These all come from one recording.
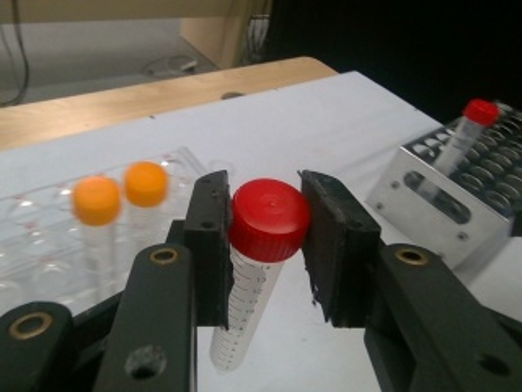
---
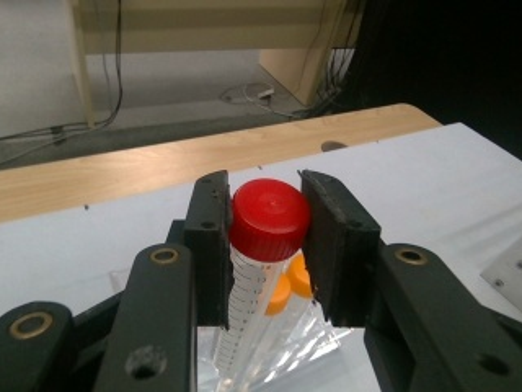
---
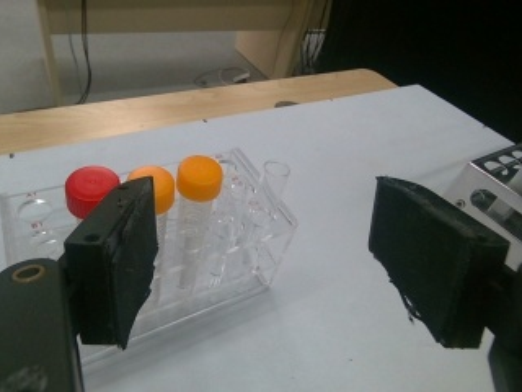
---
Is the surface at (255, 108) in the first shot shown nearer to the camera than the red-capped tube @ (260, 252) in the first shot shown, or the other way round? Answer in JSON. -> {"estimate": "red-capped tube @ (260, 252) in the first shot shown"}
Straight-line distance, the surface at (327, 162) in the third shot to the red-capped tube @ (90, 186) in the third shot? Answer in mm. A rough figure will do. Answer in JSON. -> {"estimate_mm": 306}
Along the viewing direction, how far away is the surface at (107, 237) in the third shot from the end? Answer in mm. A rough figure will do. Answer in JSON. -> {"estimate_mm": 160}
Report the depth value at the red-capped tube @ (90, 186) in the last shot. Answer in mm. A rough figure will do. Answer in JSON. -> {"estimate_mm": 128}
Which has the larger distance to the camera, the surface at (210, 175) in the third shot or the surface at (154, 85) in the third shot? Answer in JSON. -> {"estimate": "surface at (154, 85) in the third shot"}
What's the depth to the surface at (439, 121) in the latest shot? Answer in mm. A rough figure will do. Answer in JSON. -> {"estimate_mm": 529}
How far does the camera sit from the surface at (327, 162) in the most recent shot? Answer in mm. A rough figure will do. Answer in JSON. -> {"estimate_mm": 400}
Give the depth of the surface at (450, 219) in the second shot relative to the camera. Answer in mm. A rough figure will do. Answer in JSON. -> {"estimate_mm": 429}
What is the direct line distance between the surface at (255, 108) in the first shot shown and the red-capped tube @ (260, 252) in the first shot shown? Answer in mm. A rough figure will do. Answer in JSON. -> {"estimate_mm": 395}
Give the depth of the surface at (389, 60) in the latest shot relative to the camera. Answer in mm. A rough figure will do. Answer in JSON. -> {"estimate_mm": 1289}
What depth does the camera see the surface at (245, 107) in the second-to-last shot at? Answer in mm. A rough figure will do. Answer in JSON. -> {"estimate_mm": 1916}
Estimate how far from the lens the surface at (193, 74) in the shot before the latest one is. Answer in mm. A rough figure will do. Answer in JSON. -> {"estimate_mm": 2106}
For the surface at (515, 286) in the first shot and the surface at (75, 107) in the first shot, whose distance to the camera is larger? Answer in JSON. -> {"estimate": "surface at (75, 107) in the first shot"}
